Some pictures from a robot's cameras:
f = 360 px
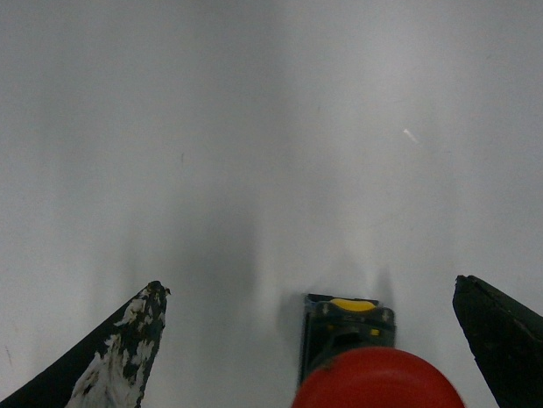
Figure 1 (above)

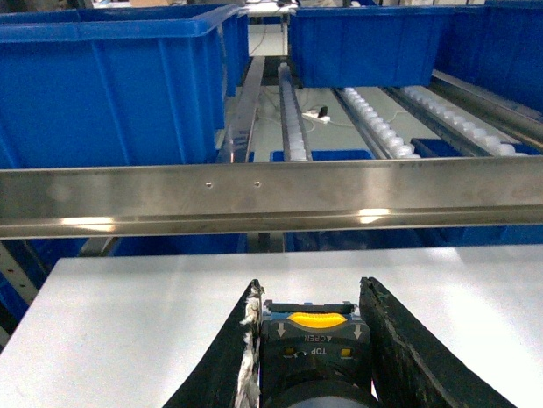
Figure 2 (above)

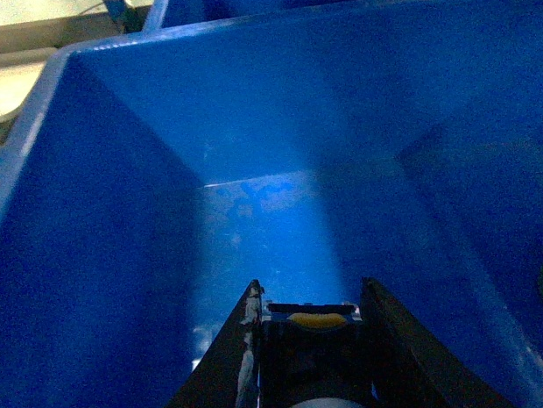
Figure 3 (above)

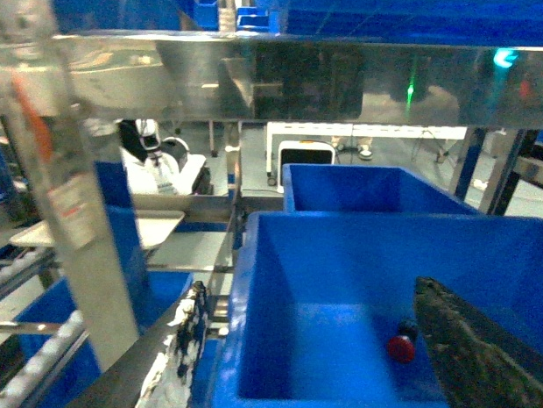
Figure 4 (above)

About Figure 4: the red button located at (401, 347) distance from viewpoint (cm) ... 48
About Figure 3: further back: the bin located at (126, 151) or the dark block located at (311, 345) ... bin
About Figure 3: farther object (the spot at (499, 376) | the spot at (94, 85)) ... spot at (94, 85)
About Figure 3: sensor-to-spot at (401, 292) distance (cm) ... 30
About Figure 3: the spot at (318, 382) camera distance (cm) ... 8
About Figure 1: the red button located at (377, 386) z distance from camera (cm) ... 6
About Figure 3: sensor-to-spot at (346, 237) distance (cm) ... 33
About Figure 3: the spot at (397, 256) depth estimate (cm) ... 32
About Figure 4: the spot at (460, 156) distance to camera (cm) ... 92
